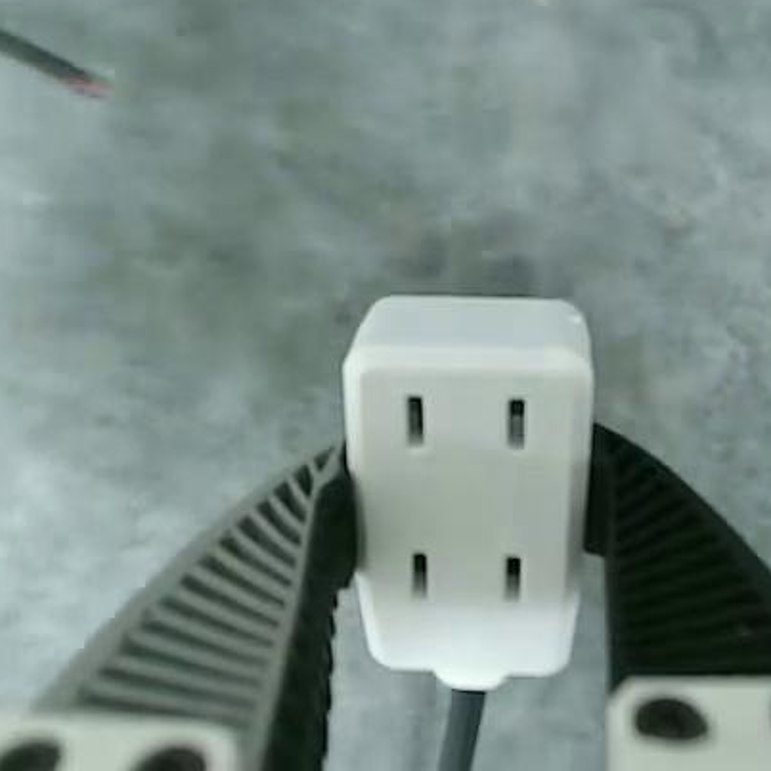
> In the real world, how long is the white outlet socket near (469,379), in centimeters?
Looks like 5.6 cm.
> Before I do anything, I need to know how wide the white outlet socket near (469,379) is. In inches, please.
1.2 in
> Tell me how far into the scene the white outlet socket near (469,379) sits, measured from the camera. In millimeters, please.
106 mm.
